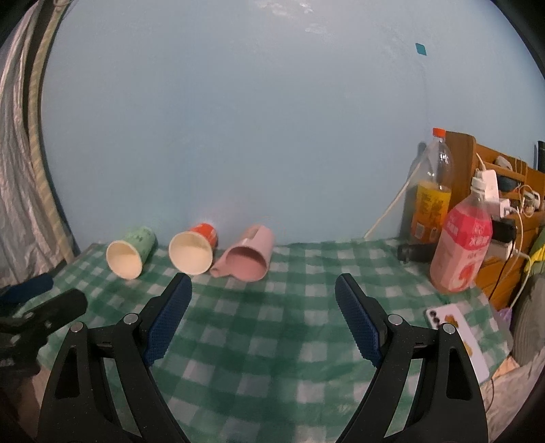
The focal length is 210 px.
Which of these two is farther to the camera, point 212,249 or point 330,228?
point 330,228

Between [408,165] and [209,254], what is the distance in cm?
46.0

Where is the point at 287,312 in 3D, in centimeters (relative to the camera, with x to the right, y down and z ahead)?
(3.4, 13.3, 28.5)

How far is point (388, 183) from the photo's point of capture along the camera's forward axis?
39.2 centimetres

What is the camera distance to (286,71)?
0.316 metres

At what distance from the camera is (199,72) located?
0.321 metres

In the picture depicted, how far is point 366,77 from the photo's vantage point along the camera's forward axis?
1.001 ft

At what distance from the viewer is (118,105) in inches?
13.61

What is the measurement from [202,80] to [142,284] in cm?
41.2

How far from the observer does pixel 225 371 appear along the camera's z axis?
0.197m

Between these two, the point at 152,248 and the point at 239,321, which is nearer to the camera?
the point at 239,321

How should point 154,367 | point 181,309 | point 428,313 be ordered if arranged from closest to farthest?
point 181,309
point 154,367
point 428,313

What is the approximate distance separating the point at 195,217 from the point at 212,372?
0.331 m

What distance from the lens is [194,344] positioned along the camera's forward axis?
0.234m

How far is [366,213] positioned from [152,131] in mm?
496

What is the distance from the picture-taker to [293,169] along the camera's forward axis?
0.398 m

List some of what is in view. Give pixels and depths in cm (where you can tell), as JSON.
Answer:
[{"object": "pink drink bottle", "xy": [461, 245]}, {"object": "phone", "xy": [475, 353]}, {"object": "wooden shelf", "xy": [463, 156]}, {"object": "orange drink bottle", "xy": [432, 194], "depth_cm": 31.7}, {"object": "curtain", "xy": [20, 170]}]

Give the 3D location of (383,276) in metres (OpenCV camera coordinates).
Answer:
(0.216, 0.100, 0.329)
